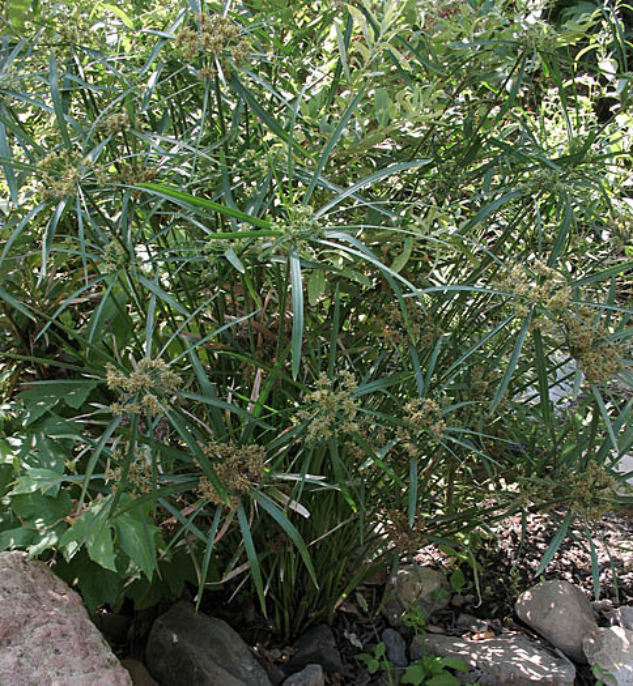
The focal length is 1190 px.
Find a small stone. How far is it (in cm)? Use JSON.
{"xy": [200, 651], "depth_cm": 180.3}
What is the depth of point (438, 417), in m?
1.563
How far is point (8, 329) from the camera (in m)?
1.857
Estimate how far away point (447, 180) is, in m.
1.712
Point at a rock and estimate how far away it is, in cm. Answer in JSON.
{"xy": [559, 616], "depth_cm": 206.8}
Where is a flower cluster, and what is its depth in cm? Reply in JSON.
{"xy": [143, 386], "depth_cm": 139.7}
